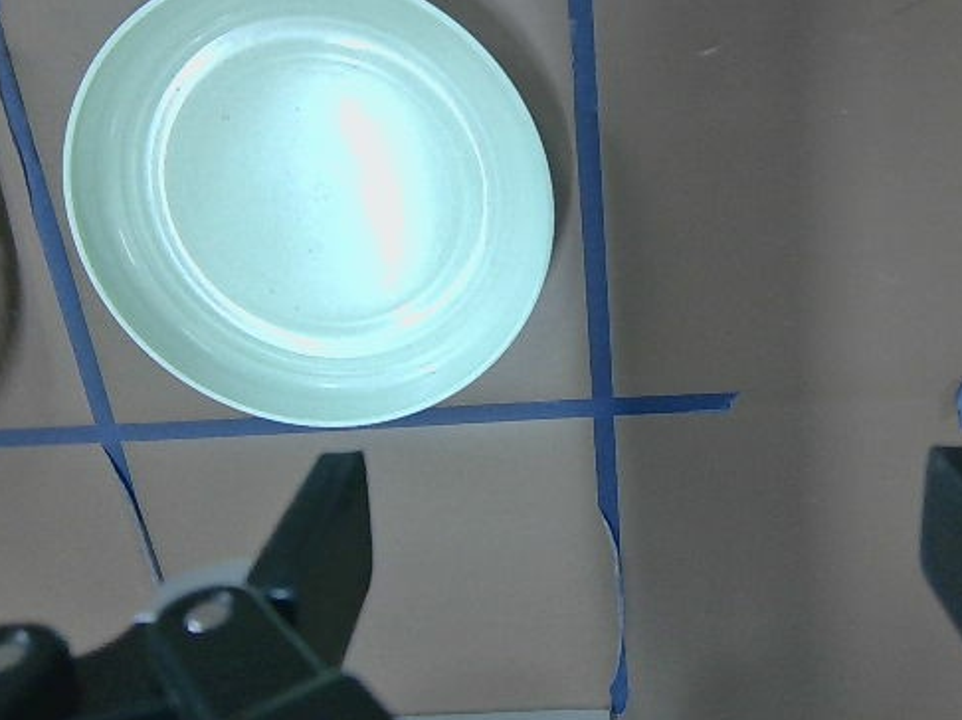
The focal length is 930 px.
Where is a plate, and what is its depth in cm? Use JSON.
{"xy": [305, 190], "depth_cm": 39.1}
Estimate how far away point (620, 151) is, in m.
0.390
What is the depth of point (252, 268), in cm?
40.2
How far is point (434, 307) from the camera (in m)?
0.407
